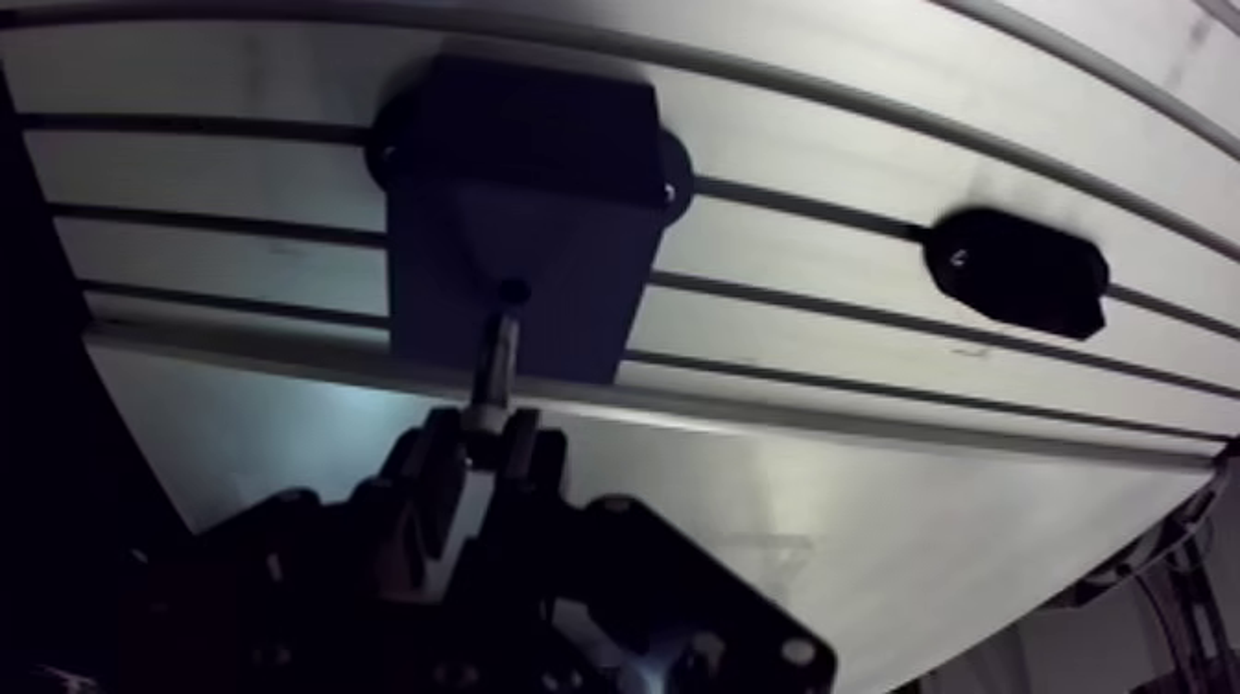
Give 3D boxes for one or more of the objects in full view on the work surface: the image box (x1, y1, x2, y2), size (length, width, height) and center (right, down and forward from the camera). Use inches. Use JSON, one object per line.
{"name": "black plastic part", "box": [921, 209, 1109, 340], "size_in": [4.0, 1.3, 1.4], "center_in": [6.9, -1.3, 10.3]}

